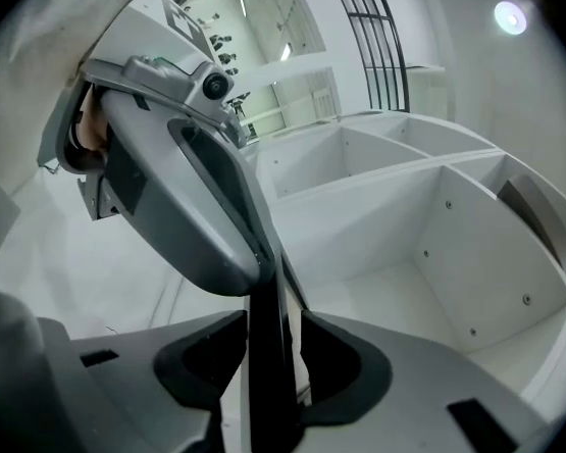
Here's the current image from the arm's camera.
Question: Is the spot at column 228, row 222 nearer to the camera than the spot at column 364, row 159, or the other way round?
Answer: spot at column 228, row 222

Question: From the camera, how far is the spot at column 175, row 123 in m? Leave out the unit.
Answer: 0.071

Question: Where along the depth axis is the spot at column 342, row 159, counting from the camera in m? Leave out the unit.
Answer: 0.605

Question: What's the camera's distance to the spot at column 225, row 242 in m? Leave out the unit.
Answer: 0.062

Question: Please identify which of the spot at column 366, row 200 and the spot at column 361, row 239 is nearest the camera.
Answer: spot at column 366, row 200

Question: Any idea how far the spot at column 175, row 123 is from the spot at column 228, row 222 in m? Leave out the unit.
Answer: 0.074

